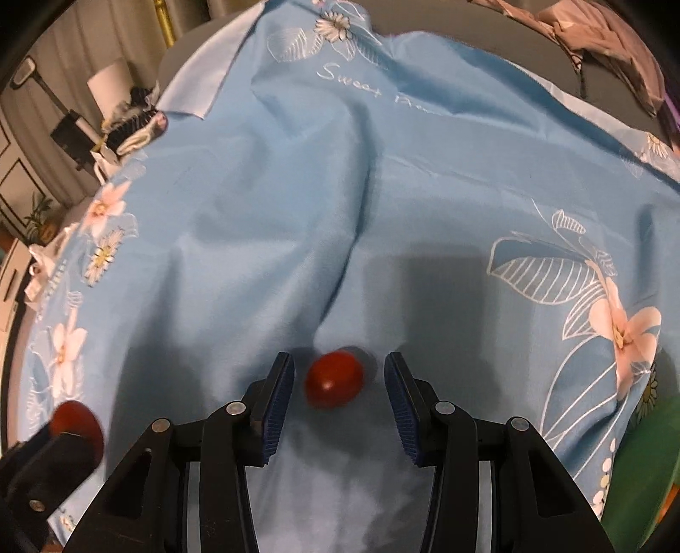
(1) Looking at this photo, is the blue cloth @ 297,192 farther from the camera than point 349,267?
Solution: Yes
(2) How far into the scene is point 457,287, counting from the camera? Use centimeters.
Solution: 12.5
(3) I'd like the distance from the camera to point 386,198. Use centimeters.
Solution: 17.8
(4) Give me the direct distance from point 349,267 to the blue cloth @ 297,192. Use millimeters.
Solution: 75
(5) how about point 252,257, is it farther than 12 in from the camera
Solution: No
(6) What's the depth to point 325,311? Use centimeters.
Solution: 14.0
